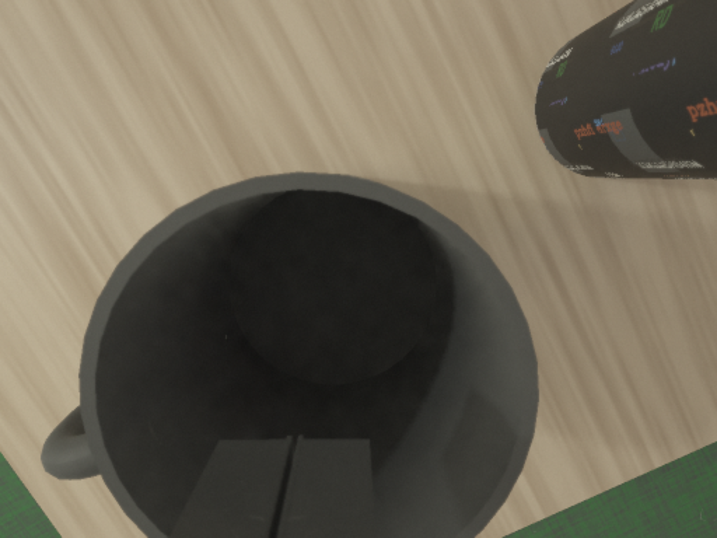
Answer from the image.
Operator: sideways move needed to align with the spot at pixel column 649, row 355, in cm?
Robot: right by 13.2 centimetres
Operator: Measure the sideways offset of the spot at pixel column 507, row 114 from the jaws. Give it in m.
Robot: right by 0.068 metres
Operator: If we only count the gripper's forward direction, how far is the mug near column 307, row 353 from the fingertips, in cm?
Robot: ~10.8 centimetres
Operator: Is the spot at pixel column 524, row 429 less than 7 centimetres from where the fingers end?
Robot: yes
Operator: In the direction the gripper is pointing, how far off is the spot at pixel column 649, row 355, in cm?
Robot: ~11.2 centimetres
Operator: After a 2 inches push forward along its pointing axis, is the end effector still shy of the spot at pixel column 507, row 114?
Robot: yes
